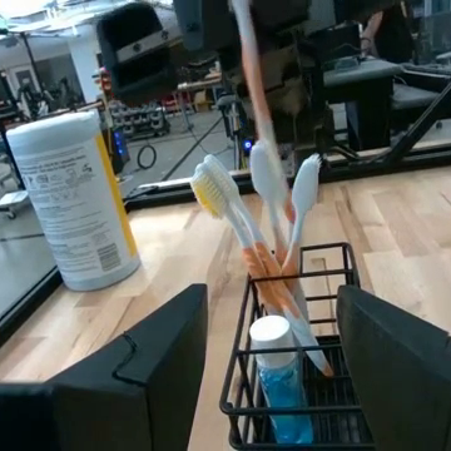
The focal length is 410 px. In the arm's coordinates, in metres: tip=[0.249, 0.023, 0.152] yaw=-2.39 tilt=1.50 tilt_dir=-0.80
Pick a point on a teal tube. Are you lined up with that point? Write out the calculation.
Teal tube: pixel (272, 375)
Where the gripper would land if it went straight down: below the picture
Gap right in the picture ≈ -0.010 m
Gap up in the picture ≈ 0.085 m
Picture right, in the arm's axes = (cos(yaw), sin(yaw)) = (cos(-2.39), sin(-2.39)) = (-0.731, -0.683)
Picture up, in the arm's axes = (-sin(yaw), cos(yaw)) = (0.683, -0.731)
Move = gap right × picture right + gap up × picture up = -0.010 × (-0.731, -0.683) + 0.085 × (0.683, -0.731) = (0.065, -0.055) m
New position = tip + move = (0.249, 0.023) + (0.065, -0.055) = (0.314, -0.032) m
Distance to move = √(0.065² + (-0.055)²) = 0.085 m
Lined up (within 0.02 m)? 0.085 ≥ 0.02, so no
